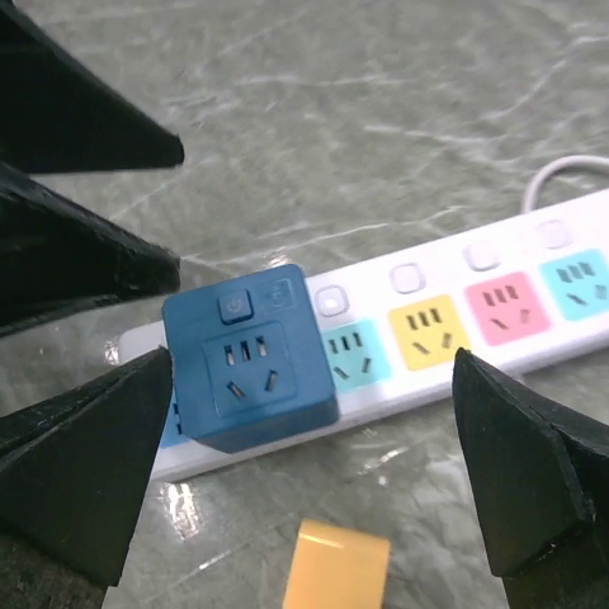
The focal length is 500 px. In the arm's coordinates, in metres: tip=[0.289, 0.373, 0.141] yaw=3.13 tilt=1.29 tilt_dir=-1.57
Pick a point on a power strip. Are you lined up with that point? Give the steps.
Power strip: pixel (547, 286)
Going straight down, the gripper lands at: (318, 394)
Error right in the image ≈ 0.113 m
Error up in the image ≈ 0.067 m
Image right, in the arm's axes = (cos(yaw), sin(yaw)) = (cos(3.13), sin(3.13)) = (-1.000, 0.012)
Image up, in the arm's axes = (-sin(yaw), cos(yaw)) = (-0.012, -1.000)
Move = error right × image right + error up × image up = 0.113 × (-1.000, 0.012) + 0.067 × (-0.012, -1.000) = (-0.114, -0.066) m
Target = tip + move = (0.289, 0.373) + (-0.114, -0.066) = (0.175, 0.307) m
Length of the move = √((-0.114)² + (-0.066)²) = 0.132 m
Lined up (within 0.02 m)? 0.132 ≥ 0.02, so no
